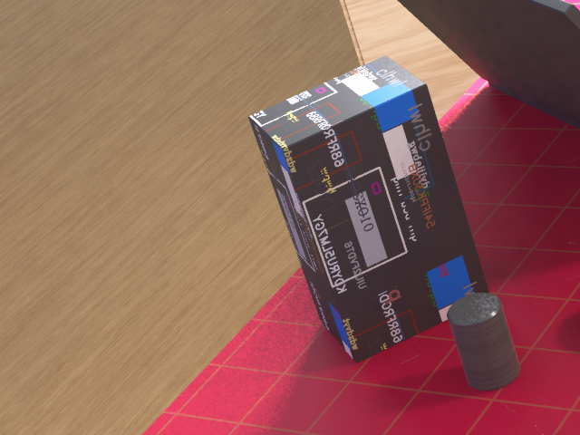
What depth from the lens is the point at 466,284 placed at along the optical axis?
3.822ft

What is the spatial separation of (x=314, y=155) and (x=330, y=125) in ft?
0.069

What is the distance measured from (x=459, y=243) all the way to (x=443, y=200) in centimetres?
3.4

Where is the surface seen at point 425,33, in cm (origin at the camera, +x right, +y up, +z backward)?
(19.3, 26.3, -250.5)

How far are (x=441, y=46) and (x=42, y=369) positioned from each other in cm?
96.5

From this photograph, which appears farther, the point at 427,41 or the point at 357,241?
the point at 427,41

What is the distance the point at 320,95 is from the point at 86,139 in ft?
9.013

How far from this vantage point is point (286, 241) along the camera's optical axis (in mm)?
3154

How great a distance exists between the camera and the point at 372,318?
45.26 inches

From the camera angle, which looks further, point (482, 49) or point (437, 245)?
point (482, 49)

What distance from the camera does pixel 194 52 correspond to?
13.427ft

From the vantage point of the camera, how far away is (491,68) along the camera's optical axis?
138.5cm

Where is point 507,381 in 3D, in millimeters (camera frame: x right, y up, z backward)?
(134, -101, -1083)

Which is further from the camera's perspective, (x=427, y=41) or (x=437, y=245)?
(x=427, y=41)

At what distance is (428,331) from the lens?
116.6 centimetres

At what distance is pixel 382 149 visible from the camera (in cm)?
110.8

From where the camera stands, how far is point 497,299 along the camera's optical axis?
1075 millimetres

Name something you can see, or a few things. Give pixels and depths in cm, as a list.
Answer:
- box (371,205): 111.9 cm
